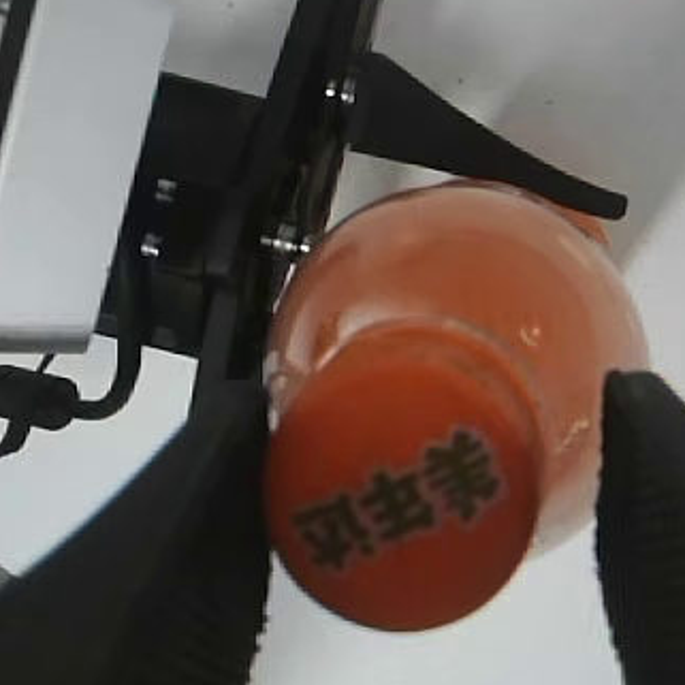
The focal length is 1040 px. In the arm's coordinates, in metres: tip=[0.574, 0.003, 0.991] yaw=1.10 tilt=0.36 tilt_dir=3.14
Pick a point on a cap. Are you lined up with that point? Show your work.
Cap: at (400, 502)
Going straight down, the gripper lands at: (437, 457)
Gap right in the picture ≈ -0.001 m
Gap up in the picture ≈ 0.000 m
Picture right, in the arm's axes = (cos(yaw), sin(yaw)) = (cos(1.10), sin(1.10)) = (0.454, 0.891)
Picture up, in the arm's axes = (-sin(yaw), cos(yaw)) = (-0.891, 0.454)
Move = gap right · picture right + gap up · picture up = -0.001 · (0.454, 0.891) + 0.000 · (-0.891, 0.454) = (0.000, -0.001) m
Goal = tip + move = (0.574, 0.003) + (0.000, -0.001) = (0.574, 0.002) m
Length of the move = √(0.000² + (-0.001)²) = 0.001 m
Lined up (within 0.02 m)? 0.001 < 0.02, so yes
